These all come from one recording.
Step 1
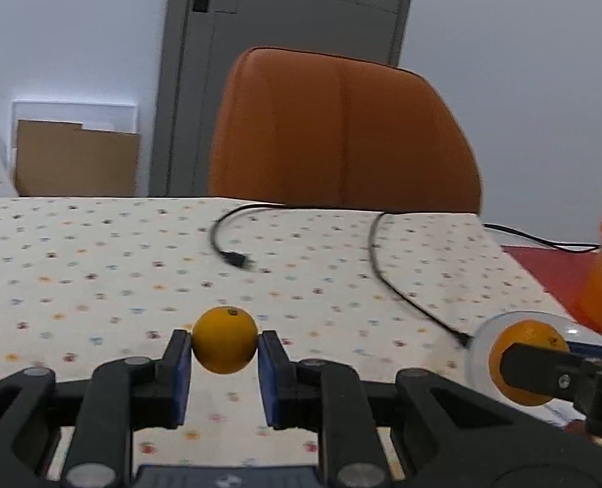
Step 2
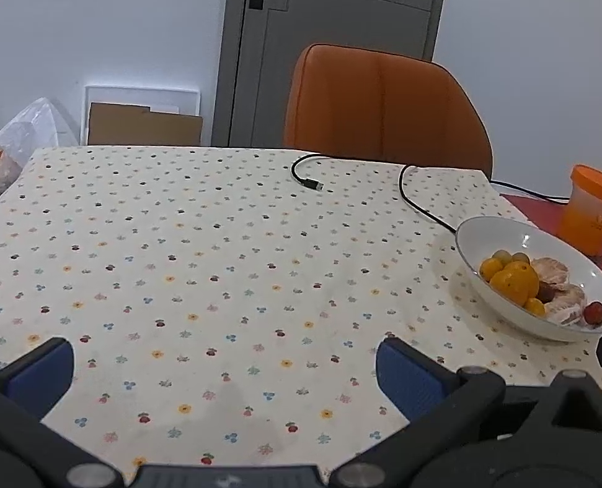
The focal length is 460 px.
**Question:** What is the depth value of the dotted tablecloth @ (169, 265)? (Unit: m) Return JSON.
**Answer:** {"value_m": 0.375}

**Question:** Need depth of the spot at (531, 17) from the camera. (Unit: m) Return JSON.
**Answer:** {"value_m": 1.176}

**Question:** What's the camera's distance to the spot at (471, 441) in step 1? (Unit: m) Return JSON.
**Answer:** {"value_m": 0.069}

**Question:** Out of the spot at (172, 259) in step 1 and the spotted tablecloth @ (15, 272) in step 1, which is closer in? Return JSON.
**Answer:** {"value": "spotted tablecloth @ (15, 272) in step 1"}

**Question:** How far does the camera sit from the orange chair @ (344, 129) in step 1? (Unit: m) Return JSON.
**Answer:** {"value_m": 0.642}

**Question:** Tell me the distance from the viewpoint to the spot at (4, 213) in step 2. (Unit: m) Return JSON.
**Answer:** {"value_m": 0.385}

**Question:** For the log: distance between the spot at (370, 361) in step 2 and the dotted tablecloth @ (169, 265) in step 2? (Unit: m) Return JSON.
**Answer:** {"value_m": 0.181}

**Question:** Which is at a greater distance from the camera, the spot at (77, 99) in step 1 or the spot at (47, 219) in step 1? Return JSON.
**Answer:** {"value": "spot at (77, 99) in step 1"}

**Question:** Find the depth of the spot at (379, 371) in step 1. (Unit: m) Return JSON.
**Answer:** {"value_m": 0.296}

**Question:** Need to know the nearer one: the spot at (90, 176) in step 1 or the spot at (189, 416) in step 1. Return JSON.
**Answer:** {"value": "spot at (189, 416) in step 1"}

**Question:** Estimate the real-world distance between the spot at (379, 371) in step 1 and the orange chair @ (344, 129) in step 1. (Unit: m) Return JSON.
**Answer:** {"value_m": 0.425}

